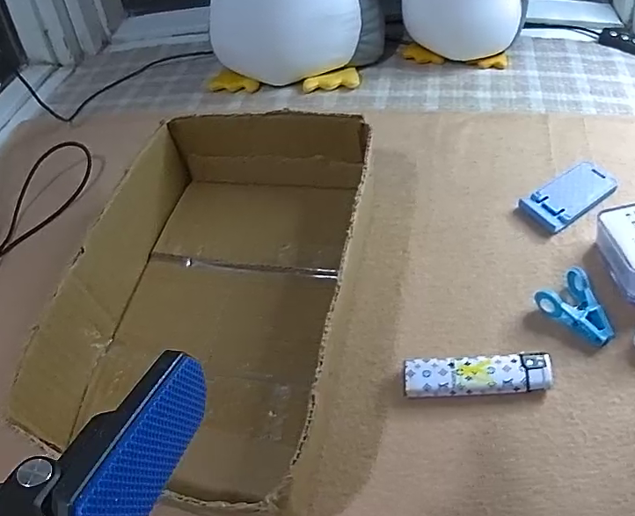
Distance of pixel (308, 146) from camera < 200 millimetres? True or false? False
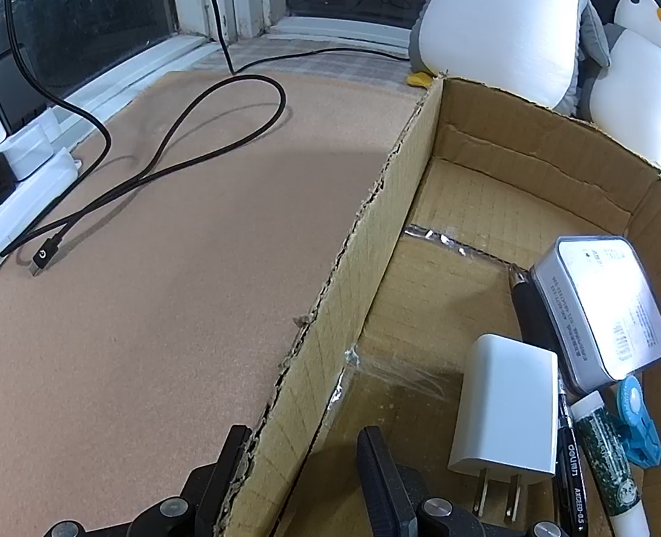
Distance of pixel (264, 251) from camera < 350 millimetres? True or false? True
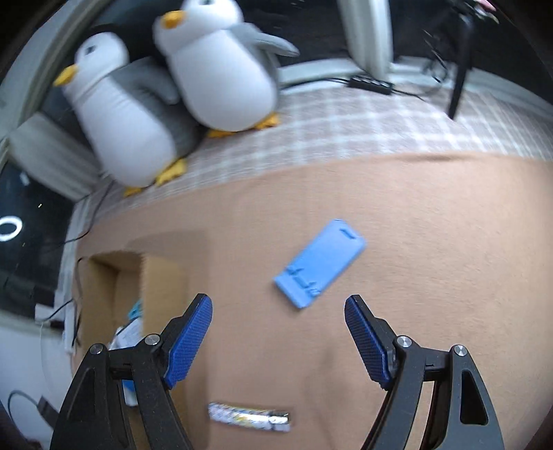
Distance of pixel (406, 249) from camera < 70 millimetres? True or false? False
